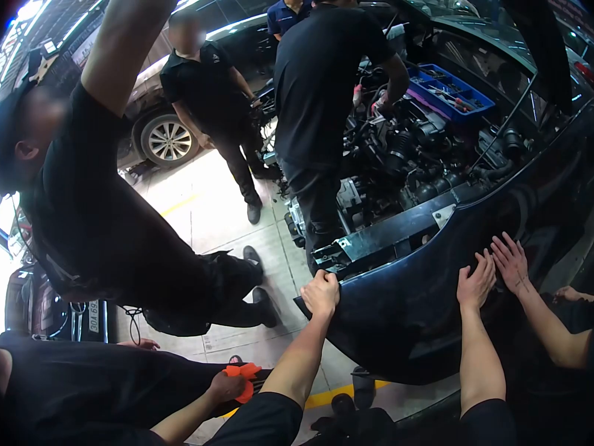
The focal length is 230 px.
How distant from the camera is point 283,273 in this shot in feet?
5.00

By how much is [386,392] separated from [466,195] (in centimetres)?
114.1

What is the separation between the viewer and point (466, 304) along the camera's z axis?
1.310ft

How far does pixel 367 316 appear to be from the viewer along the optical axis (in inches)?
21.62

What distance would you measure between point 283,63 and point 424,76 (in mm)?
836

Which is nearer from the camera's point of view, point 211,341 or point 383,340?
point 383,340

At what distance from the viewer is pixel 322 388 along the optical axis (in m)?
1.06

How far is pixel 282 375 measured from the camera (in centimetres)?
31.2

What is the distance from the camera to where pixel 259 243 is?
1737mm

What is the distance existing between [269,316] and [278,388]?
1.10m

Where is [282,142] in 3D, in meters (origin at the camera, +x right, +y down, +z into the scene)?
(-0.050, -0.274, 0.749)

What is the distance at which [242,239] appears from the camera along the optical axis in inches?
69.73

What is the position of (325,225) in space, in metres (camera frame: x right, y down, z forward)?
(0.111, 0.012, 0.897)

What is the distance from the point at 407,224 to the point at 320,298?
32.7 cm

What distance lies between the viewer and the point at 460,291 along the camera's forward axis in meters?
0.43

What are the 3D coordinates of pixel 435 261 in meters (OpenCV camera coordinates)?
(0.382, 0.108, 0.540)

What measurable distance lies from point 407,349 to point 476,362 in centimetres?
38.9

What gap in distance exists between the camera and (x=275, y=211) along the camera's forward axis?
1.79 metres

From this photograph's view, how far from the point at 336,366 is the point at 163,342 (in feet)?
4.74
